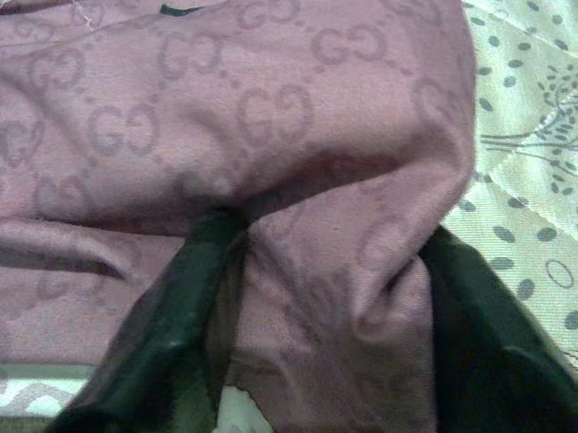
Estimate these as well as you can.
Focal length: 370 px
[request] Please verify whether the lens is less than 0.06 meters from the spot at pixel <442, 23>.
[reply] no
[request] If I drew a straight line from the spot at pixel <379, 293> to the spot at pixel <330, 118>, how long would it be?
[reply] approximately 0.035 meters
[request] Which sits in front relative to the camera, the spot at pixel <526, 282> or the spot at pixel <399, 116>?
[reply] the spot at pixel <399, 116>
[request] Determine the distance from the spot at pixel <442, 23> to the spot at pixel <399, 116>.
[reply] approximately 0.034 meters
[request] Estimate depth: the spot at pixel <515, 123>.
[reply] approximately 0.142 meters
[request] What's the range from the camera to the spot at pixel <330, 118>?
[reply] approximately 0.072 meters
[request] Is distance camera to the spot at pixel <379, 293> smaller than 0.04 meters?
[reply] no
